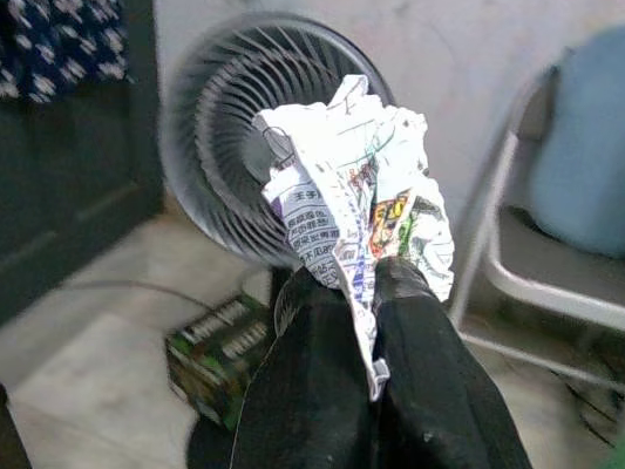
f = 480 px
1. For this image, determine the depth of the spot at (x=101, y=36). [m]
Around 1.038 m.
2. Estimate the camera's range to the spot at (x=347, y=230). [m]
Looks like 0.072 m.
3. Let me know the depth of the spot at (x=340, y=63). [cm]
Roughly 46.8 cm from the viewpoint.
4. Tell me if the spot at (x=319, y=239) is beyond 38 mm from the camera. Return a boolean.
True
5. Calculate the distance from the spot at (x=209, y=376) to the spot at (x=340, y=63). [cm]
About 64.0 cm apart.
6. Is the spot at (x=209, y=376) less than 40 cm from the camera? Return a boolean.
False
